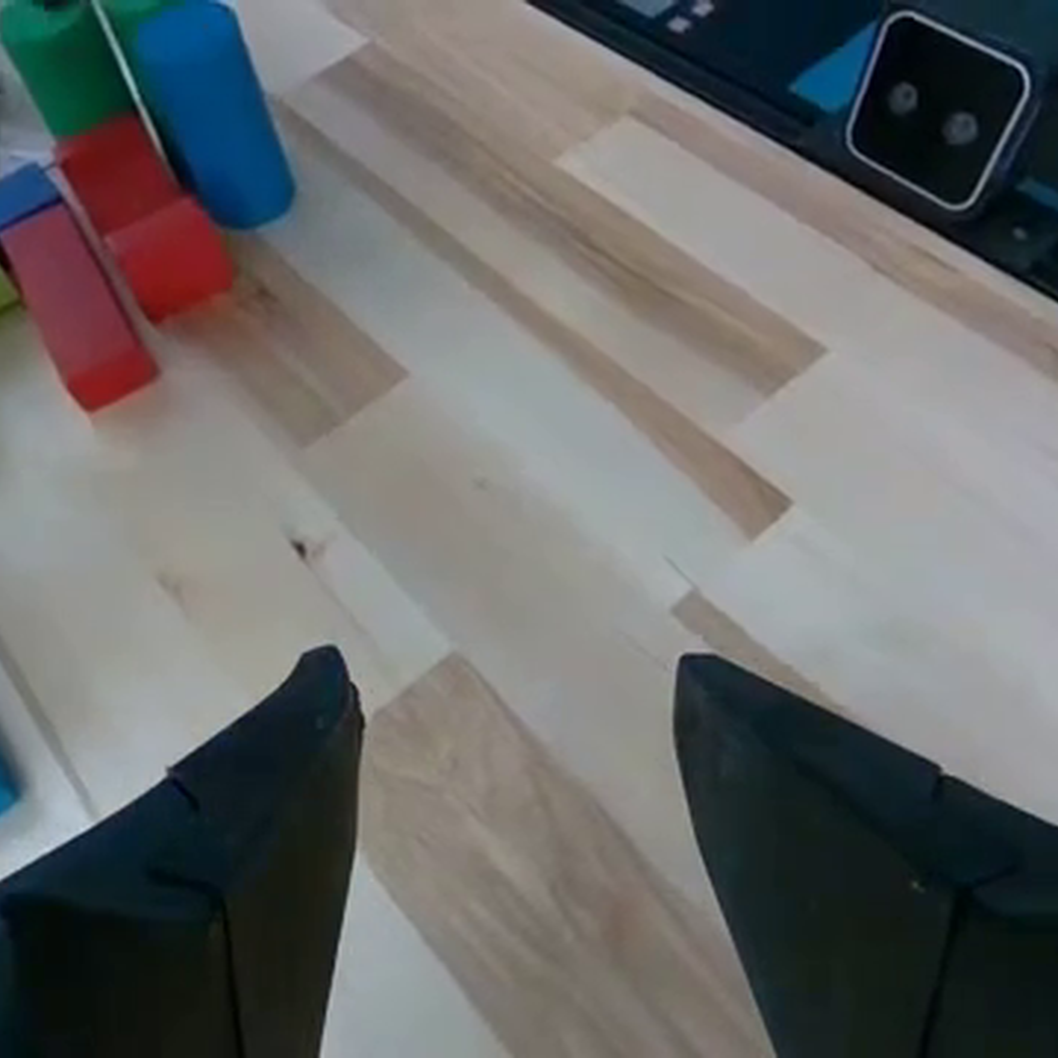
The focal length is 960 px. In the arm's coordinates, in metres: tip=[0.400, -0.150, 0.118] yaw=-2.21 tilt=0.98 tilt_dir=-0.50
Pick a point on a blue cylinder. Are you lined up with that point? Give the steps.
Blue cylinder: pixel (216, 119)
Spot straight below the gripper: (581, 926)
Gap right in the picture ≈ -0.084 m
Gap up in the picture ≈ 0.213 m
Picture right, in the arm's axes = (cos(yaw), sin(yaw)) = (cos(-2.21), sin(-2.21)) = (-0.597, -0.803)
Picture up, in the arm's axes = (-sin(yaw), cos(yaw)) = (0.803, -0.597)
Move = gap right · picture right + gap up · picture up = -0.084 · (-0.597, -0.803) + 0.213 · (0.803, -0.597) = (0.221, -0.060) m
Target = tip + move = (0.400, -0.150) + (0.221, -0.060) = (0.621, -0.210) m
Distance to move = √(0.221² + (-0.060)²) = 0.229 m
Lined up (within 0.02 m)? 0.229 ≥ 0.02, so no
